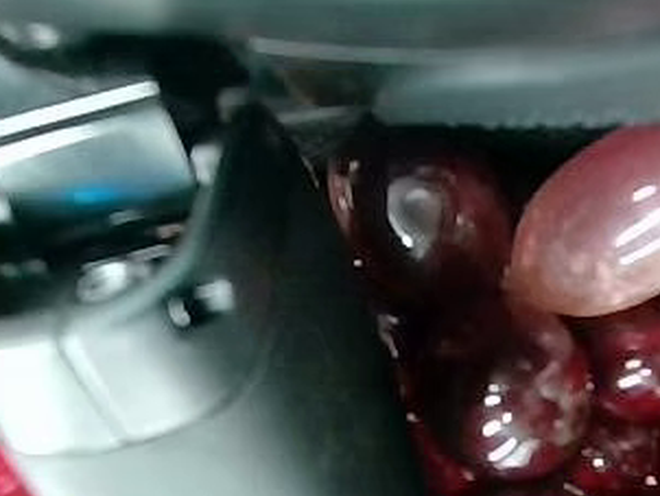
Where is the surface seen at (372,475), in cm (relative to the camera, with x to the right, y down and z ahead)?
(0.4, 2.3, 6.4)

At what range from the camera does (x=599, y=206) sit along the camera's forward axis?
70 mm

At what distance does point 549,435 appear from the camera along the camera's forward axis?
0.07 metres

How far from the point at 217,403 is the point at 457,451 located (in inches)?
1.36

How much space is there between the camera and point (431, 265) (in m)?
0.07

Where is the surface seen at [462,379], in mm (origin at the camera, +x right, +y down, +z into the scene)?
(15, 15, 74)

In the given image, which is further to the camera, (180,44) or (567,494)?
(567,494)

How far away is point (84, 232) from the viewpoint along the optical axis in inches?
2.25

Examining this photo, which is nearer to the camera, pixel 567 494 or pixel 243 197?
pixel 243 197

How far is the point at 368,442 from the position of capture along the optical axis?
0.209 feet

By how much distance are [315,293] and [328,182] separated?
0.02 meters

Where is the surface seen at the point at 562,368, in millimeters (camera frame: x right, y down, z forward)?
(27, 14, 72)

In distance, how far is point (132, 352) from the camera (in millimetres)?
50

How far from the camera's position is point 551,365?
0.235 feet

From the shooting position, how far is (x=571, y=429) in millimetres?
72

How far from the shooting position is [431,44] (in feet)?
0.17

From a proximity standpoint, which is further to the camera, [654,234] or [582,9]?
[654,234]

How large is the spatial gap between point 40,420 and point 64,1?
0.03m
